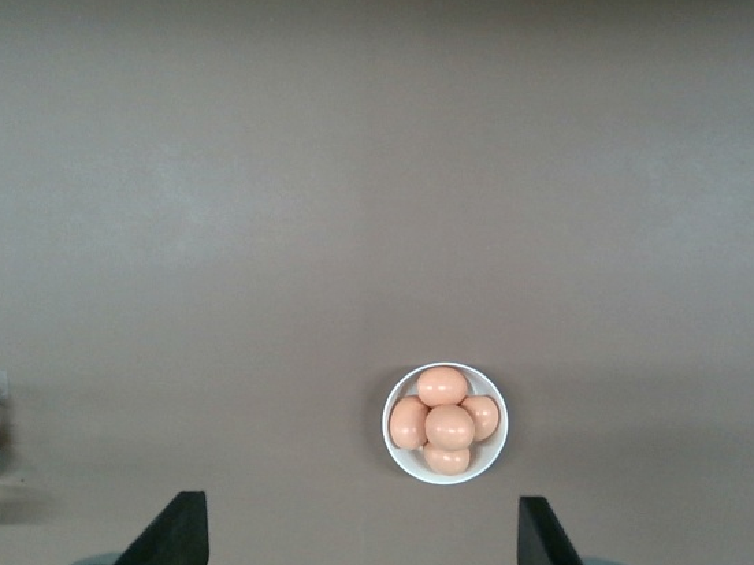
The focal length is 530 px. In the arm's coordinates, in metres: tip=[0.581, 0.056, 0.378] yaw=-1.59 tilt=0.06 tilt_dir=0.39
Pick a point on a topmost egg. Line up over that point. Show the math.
Topmost egg: pixel (441, 386)
Going straight down, the gripper lands at: (398, 349)
Offset right in the image ~ 0.042 m
Offset up in the image ~ -0.028 m
Image right, in the arm's axes = (cos(yaw), sin(yaw)) = (cos(-1.59), sin(-1.59)) = (-0.019, -1.000)
Image up, in the arm's axes = (-sin(yaw), cos(yaw)) = (1.000, -0.019)
Move = offset right * image right + offset up * image up = 0.042 * (-0.019, -1.000) + (-0.028) * (1.000, -0.019) = (-0.029, -0.041) m
Goal = tip + move = (0.581, 0.056) + (-0.029, -0.041) = (0.552, 0.015) m
Length of the move = sqrt((-0.029)**2 + (-0.041)**2) = 0.050 m
Lined up already (within 0.02 m)? 0.050 >= 0.02, so no
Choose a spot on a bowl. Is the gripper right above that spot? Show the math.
Bowl: pixel (486, 449)
Going straight down, the gripper lands at: (398, 349)
Offset right in the image ~ 0.086 m
Offset up in the image ~ -0.095 m
Image right, in the arm's axes = (cos(yaw), sin(yaw)) = (cos(-1.59), sin(-1.59)) = (-0.019, -1.000)
Image up, in the arm's axes = (-sin(yaw), cos(yaw)) = (1.000, -0.019)
Move = offset right * image right + offset up * image up = 0.086 * (-0.019, -1.000) + (-0.095) * (1.000, -0.019) = (-0.097, -0.084) m
Goal = tip + move = (0.581, 0.056) + (-0.097, -0.084) = (0.484, -0.028) m
Length of the move = sqrt((-0.097)**2 + (-0.084)**2) = 0.128 m
Lined up (within 0.02 m)? 0.128 >= 0.02, so no
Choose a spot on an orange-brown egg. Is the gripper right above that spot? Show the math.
Orange-brown egg: pixel (483, 408)
Going straight down, the gripper lands at: (398, 349)
Offset right in the image ~ 0.082 m
Offset up in the image ~ -0.051 m
Image right, in the arm's axes = (cos(yaw), sin(yaw)) = (cos(-1.59), sin(-1.59)) = (-0.019, -1.000)
Image up, in the arm's axes = (-sin(yaw), cos(yaw)) = (1.000, -0.019)
Move = offset right * image right + offset up * image up = 0.082 * (-0.019, -1.000) + (-0.051) * (1.000, -0.019) = (-0.053, -0.081) m
Goal = tip + move = (0.581, 0.056) + (-0.053, -0.081) = (0.528, -0.025) m
Length of the move = sqrt((-0.053)**2 + (-0.081)**2) = 0.097 m
Lined up (within 0.02 m)? 0.097 >= 0.02, so no
